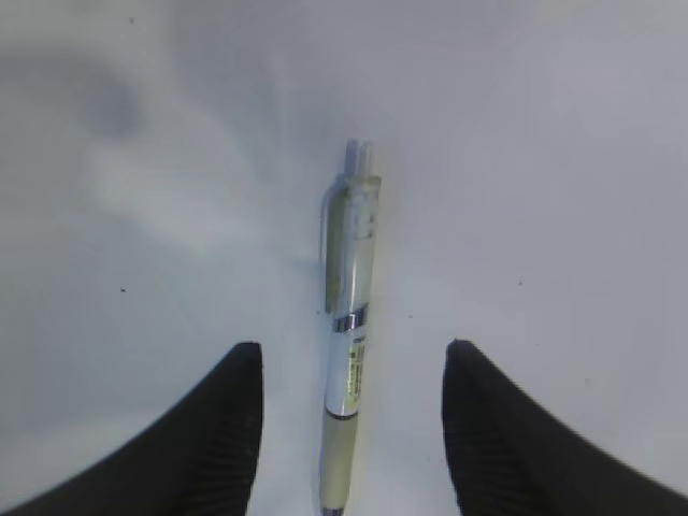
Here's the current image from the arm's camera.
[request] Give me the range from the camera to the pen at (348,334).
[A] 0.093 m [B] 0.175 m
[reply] B
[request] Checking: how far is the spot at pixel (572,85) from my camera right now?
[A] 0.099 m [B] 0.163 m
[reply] B
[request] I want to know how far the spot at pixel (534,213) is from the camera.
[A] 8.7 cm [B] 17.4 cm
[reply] B
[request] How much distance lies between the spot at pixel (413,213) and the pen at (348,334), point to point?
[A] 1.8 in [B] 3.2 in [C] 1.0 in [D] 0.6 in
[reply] A
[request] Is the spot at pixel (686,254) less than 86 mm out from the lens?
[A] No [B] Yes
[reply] A
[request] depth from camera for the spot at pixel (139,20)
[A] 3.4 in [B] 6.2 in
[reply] B
